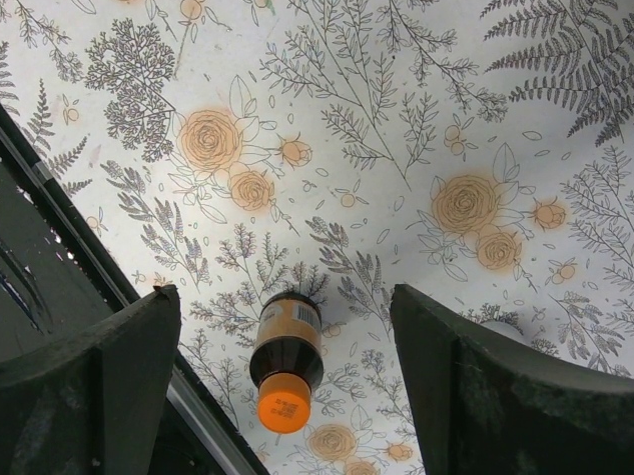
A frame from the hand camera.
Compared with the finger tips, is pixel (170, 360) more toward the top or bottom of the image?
bottom

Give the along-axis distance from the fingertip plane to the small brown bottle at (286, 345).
approximately 1.3 inches

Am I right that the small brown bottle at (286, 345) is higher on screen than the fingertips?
no

